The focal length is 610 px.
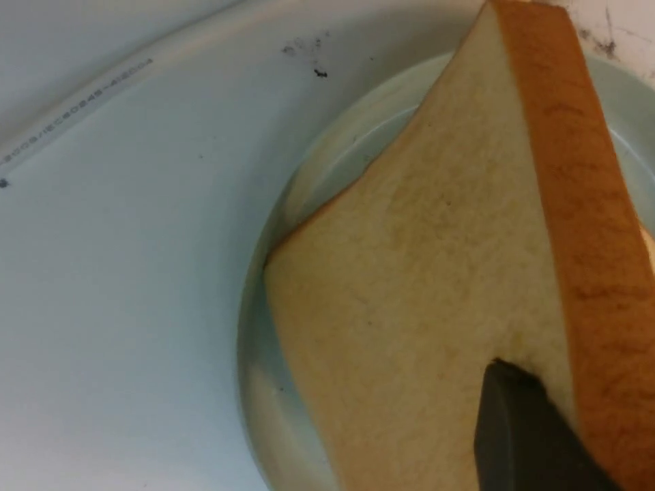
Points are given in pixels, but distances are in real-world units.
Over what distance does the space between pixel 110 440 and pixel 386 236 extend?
0.117m

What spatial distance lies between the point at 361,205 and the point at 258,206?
0.050 metres

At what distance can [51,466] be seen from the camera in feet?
0.639

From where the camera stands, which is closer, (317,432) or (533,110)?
(533,110)

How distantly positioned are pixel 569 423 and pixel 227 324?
13.3 centimetres

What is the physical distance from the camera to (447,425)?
134 millimetres

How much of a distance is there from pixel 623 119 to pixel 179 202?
0.533ft

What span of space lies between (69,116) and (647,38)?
8.01 inches

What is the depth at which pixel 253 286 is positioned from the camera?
0.654 ft

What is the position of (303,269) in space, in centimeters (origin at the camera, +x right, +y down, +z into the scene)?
(-0.7, 0.7, 18.5)

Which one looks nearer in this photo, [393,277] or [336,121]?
[393,277]

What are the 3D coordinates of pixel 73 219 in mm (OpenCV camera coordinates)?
(-78, -8, 189)

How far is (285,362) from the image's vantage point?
20.2 centimetres

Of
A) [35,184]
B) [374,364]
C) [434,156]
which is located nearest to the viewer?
[434,156]

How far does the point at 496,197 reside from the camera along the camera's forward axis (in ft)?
0.364

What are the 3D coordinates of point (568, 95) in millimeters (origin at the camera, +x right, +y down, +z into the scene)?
(39, -24, 101)

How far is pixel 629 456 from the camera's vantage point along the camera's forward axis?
84mm

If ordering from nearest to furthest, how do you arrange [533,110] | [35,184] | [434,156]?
[533,110] < [434,156] < [35,184]

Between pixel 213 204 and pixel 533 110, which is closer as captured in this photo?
pixel 533 110

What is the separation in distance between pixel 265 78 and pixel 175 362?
97 mm

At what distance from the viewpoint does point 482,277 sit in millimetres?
118

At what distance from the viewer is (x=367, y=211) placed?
161 mm

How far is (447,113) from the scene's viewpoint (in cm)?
12.9
